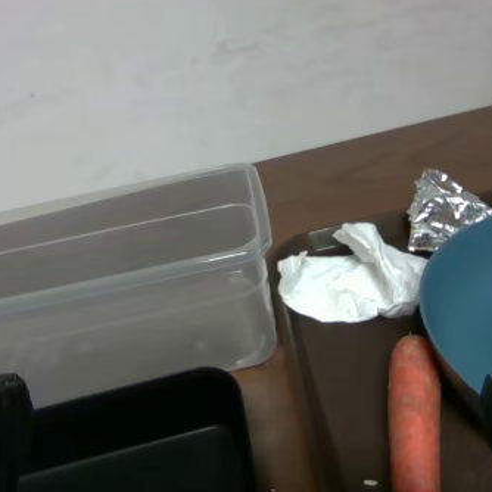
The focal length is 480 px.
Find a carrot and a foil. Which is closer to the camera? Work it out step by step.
Carrot: at (413, 373), depth ~ 25.9 cm
Foil: at (447, 209), depth ~ 39.5 cm
Depths: 25.9 < 39.5
Closer to the camera: carrot
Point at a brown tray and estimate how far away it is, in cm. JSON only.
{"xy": [341, 351], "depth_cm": 31.7}
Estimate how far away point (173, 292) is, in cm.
27.7
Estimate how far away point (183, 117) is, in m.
0.580
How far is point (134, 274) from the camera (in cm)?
26.7
